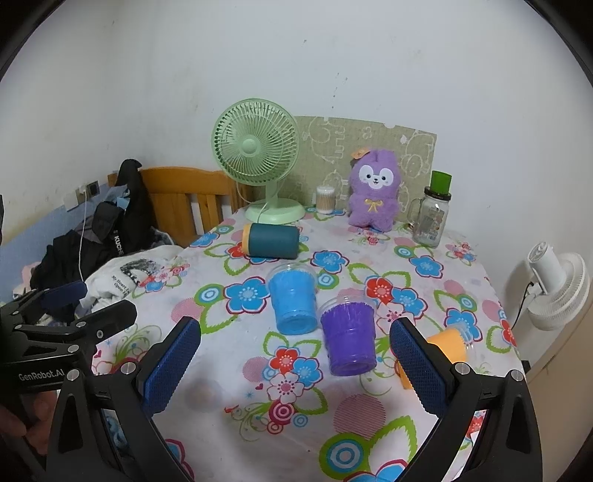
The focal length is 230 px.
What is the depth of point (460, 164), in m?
0.49
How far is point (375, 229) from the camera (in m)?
0.58
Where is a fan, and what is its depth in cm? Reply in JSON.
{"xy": [254, 134], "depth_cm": 45.2}
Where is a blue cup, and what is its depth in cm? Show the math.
Location: (291, 281)
Edge pixels: (270, 299), (315, 298)
Apparent size = sqrt((315 - 270)^2 + (299 - 298)^2) = 45 px
Real size ≈ 5.9 cm
Distance from the camera = focal length * real size / apparent size = 230 * 5.9 / 45 = 30.2 cm
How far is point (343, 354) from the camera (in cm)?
21.6
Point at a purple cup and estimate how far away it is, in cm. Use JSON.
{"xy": [347, 318], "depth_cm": 24.6}
